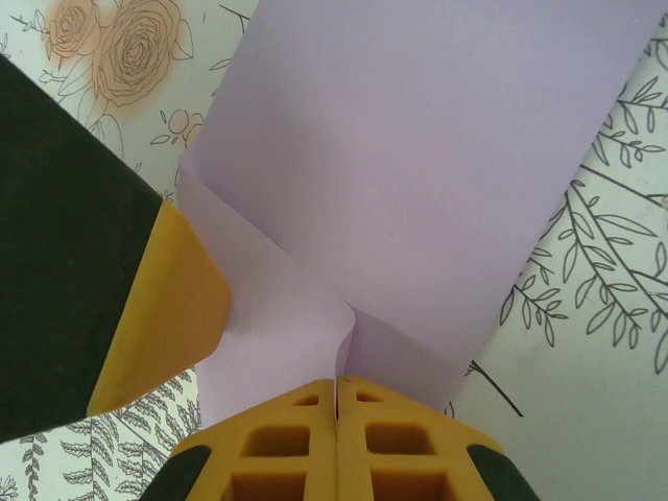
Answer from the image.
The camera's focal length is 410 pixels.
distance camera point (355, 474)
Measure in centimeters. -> Approximately 5.7 cm.
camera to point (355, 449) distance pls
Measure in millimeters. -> Approximately 63 mm.
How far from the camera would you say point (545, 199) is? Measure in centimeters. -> Approximately 8.3 cm.
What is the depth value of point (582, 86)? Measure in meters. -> Approximately 0.082 m.
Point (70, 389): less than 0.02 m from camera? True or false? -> False.
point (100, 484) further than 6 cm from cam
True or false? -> True.
